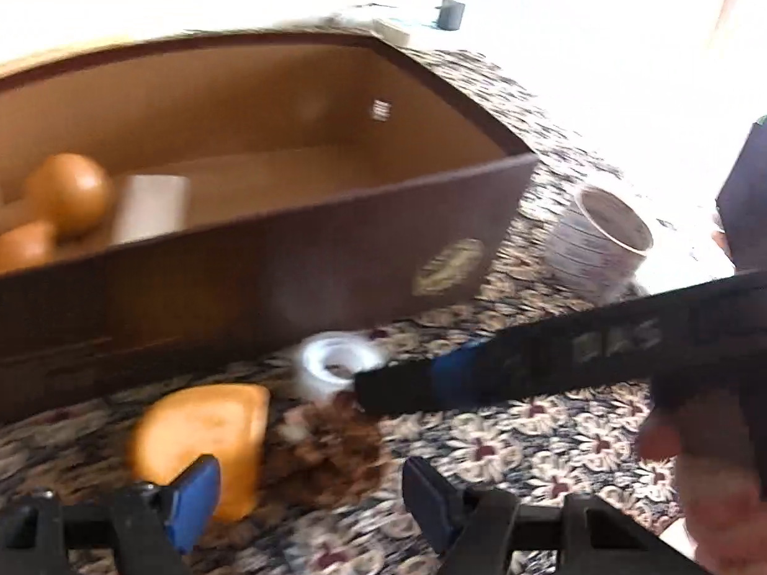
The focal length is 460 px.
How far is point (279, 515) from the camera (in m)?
0.199
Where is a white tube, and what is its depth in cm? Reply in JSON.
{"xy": [151, 206], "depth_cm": 27.4}
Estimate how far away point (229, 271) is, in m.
0.172
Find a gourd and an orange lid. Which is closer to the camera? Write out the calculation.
Gourd: pixel (66, 194), depth ≈ 24.6 cm
Orange lid: pixel (203, 436), depth ≈ 19.2 cm
Compare the depths: 19.2 < 24.6
Closer to the camera: orange lid
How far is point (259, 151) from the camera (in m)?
0.346
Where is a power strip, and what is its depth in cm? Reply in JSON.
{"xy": [389, 24], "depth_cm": 56.9}
